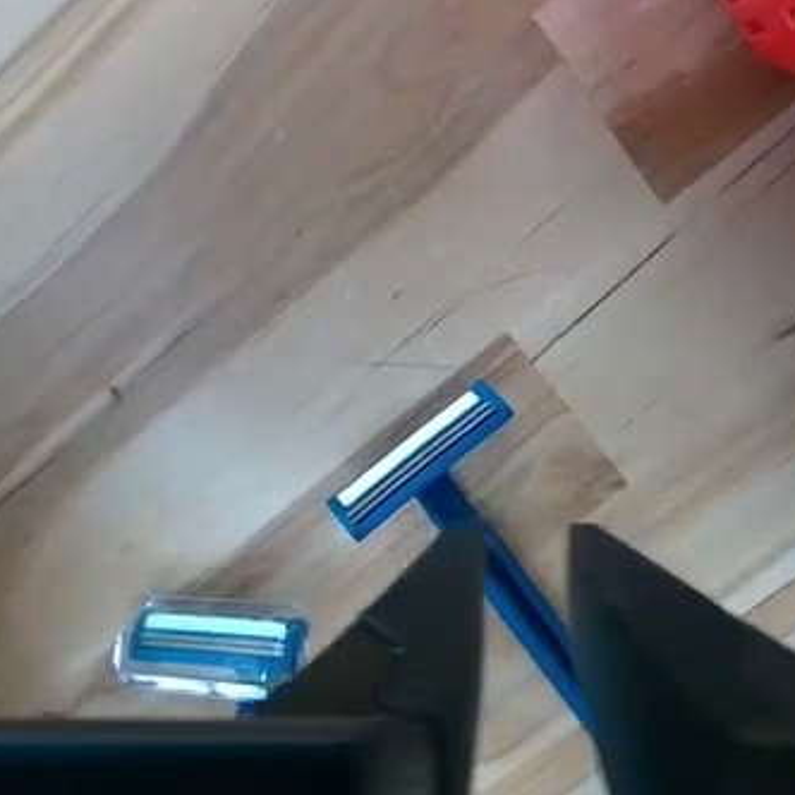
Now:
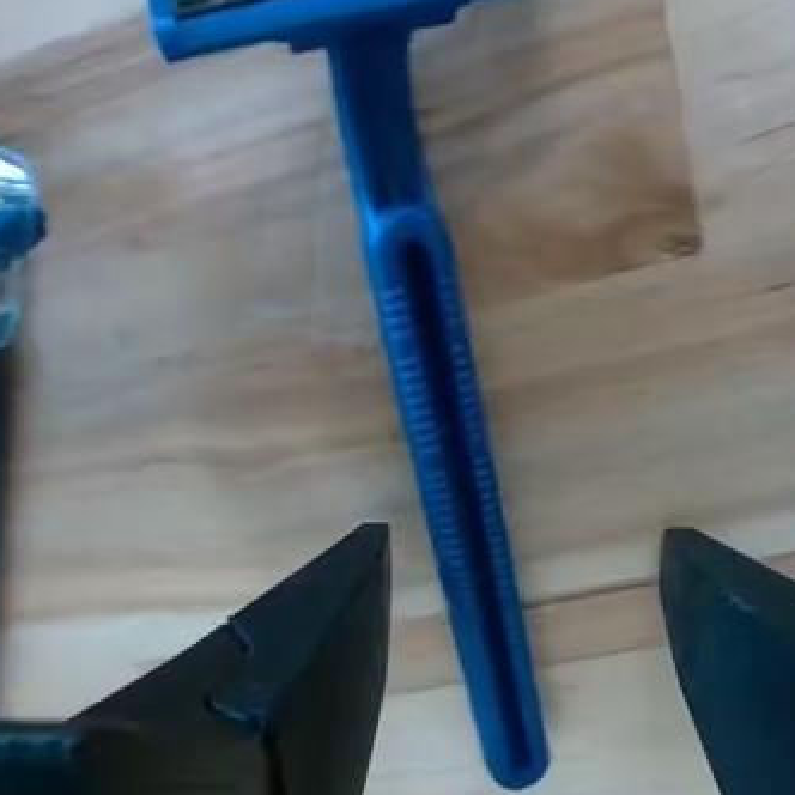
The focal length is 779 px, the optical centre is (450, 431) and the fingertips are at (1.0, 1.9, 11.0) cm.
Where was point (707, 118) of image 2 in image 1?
[598, 424]
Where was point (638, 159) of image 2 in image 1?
[574, 455]
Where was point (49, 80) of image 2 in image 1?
[266, 542]
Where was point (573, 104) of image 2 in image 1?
[531, 446]
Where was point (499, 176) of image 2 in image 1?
[510, 491]
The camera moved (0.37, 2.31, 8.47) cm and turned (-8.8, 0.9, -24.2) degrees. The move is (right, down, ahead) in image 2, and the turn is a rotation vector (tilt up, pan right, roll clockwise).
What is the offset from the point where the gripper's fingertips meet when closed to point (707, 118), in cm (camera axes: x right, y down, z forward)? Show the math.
Match in image 1: (598, 424)
Lens distortion: small
Without the rotation = (598, 424) rotated by (8.8, -0.9, 24.2) degrees = (602, 366)
Shift in y = 366 − 118 = 248 px
Pixels from centre = 366 − 431 = -65 px
Depth = (focal length × move down − pixels from centre × move ahead) / shift = (779 × 2.31 − (-65) × 8.47) / 248 = (1799.49 − (-550.55)) / 248 = 2350.04 / 248 = 9.5 cm
Right of the camera = (x − centre x) × depth / focal length = (707 − 450) × 9.5 / 779 = 3.1 cm
Down from the camera = (y − centre y) × depth / focal length = (118 − 431) × 9.5 / 779 = -3.8 cm
Offset = (right, down, depth) − fingertips = (3.1, -3.8, 9.5) − (1.0, 1.9, 11.0) = (2.1, -5.7, -1.5) cm
Would the fingertips close on that exact spot? no
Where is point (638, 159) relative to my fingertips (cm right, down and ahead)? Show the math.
Match in image 1: (574, 455)
Lens distortion: small
Without the rotation = (574, 455) rotated by (8.8, -0.9, 24.2) degrees = (566, 385)
Shift in y = 385 − 159 = 226 px
Pixels from centre = 385 − 431 = -46 px
Depth = (focal length × move down − pixels from centre × move ahead) / shift = (779 × 2.31 − (-46) × 8.47) / 226 = (1799.49 − (-389.62)) / 226 = 2189.11 / 226 = 9.7 cm
Right of the camera = (x − centre x) × depth / focal length = (638 − 450) × 9.7 / 779 = 2.3 cm
Down from the camera = (y − centre y) × depth / focal length = (159 − 431) × 9.7 / 779 = -3.4 cm
Offset = (right, down, depth) − fingertips = (2.3, -3.4, 9.7) − (1.0, 1.9, 11.0) = (1.3, -5.3, -1.3) cm
Would the fingertips close on that exact spot? no
